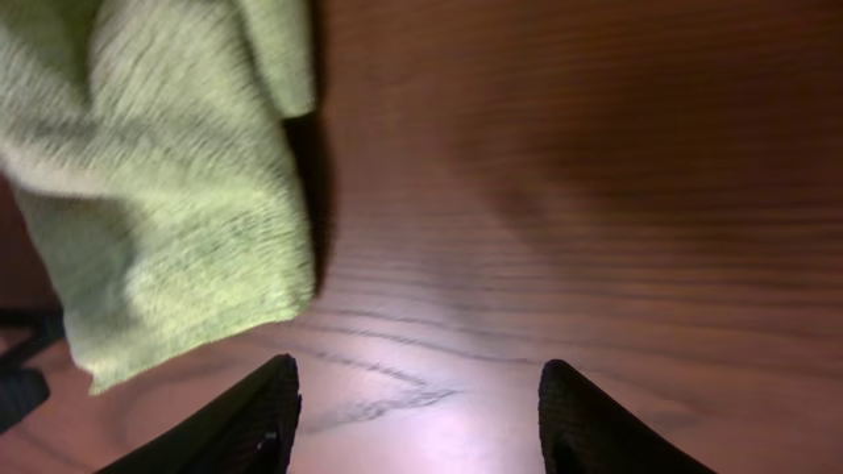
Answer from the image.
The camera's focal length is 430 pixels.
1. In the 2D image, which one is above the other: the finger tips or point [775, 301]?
Point [775, 301]
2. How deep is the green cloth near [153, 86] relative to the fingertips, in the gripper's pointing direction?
9.9 cm
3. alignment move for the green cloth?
Left by 10.2 cm; up by 5.6 cm
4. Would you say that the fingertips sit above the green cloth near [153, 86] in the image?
No
